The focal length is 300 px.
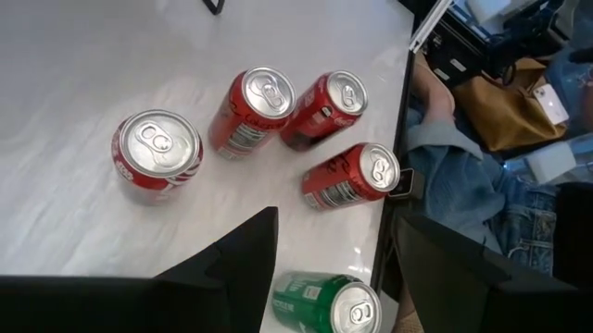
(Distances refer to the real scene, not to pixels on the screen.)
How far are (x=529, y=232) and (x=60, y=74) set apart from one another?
0.742 meters

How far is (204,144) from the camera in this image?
363 mm

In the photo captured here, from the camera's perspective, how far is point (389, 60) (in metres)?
0.573

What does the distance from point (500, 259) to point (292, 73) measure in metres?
0.426

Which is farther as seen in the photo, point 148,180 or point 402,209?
point 402,209

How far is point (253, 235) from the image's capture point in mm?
81

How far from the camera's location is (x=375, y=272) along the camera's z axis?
17.25 inches

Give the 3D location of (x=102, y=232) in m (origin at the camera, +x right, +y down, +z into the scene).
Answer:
(-0.195, 0.062, 0.294)

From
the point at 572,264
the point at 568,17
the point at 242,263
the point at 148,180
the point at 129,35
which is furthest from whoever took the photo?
the point at 568,17

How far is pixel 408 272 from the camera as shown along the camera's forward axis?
9.1 centimetres

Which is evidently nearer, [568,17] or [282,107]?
[282,107]

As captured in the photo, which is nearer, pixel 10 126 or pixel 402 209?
pixel 10 126

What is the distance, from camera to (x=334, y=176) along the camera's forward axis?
0.335m

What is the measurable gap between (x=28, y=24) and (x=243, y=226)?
1.253 feet

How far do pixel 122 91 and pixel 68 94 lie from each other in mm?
51

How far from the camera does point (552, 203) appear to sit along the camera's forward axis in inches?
22.21

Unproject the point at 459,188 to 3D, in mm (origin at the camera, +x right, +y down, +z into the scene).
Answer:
(246, 28, 459)

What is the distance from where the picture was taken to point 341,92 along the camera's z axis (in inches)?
12.79

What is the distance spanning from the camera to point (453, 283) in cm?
6.6

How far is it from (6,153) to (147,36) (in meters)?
0.192

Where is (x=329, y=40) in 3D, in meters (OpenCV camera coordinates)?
(0.051, -0.221, 0.510)

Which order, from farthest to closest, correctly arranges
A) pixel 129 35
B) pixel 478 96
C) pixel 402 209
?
pixel 478 96, pixel 402 209, pixel 129 35
